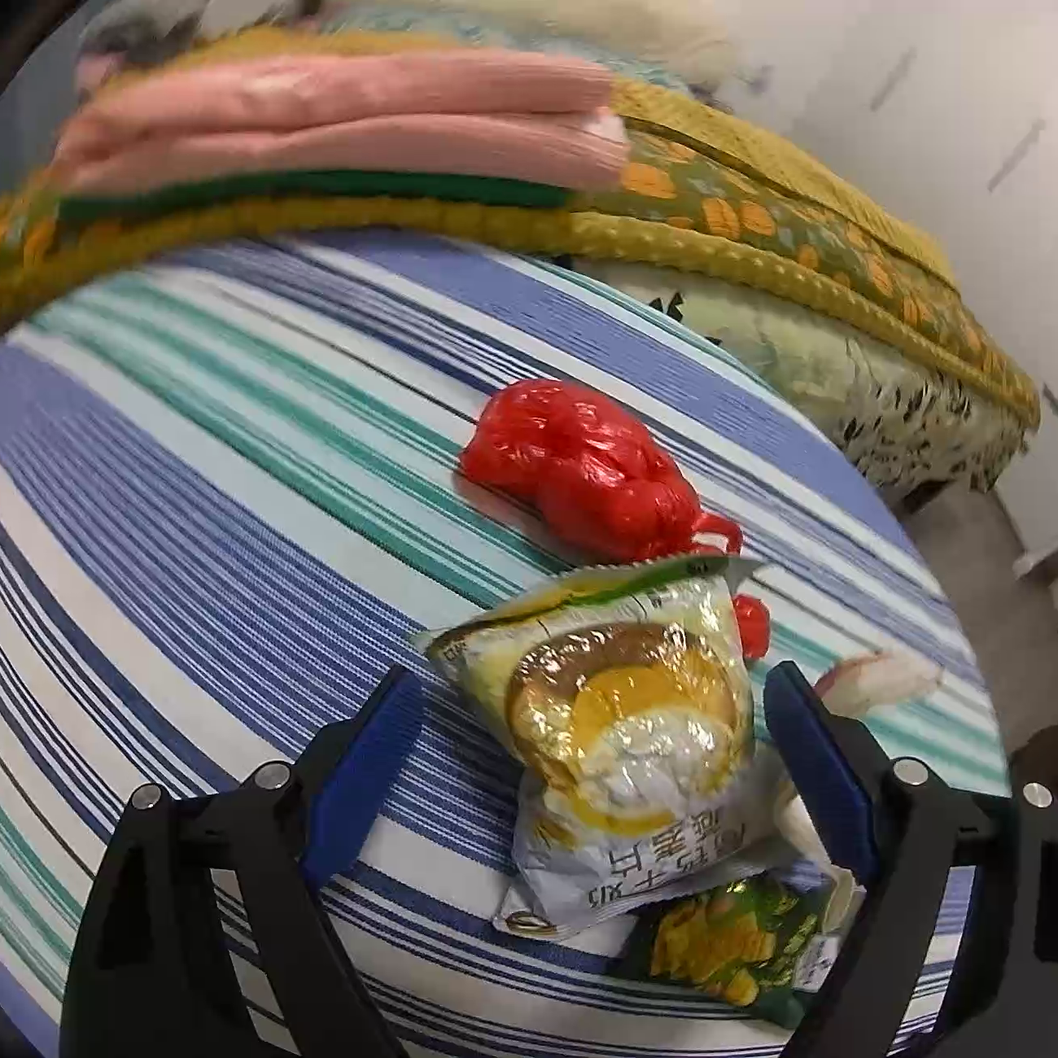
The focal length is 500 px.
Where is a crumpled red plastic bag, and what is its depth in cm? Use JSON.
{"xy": [588, 472], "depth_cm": 14.7}
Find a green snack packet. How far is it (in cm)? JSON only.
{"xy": [744, 944], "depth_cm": 10.0}
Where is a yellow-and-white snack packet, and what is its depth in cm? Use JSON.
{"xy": [638, 732], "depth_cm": 10.1}
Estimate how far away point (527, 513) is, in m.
0.168
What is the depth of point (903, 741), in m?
0.182
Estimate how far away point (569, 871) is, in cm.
8.9
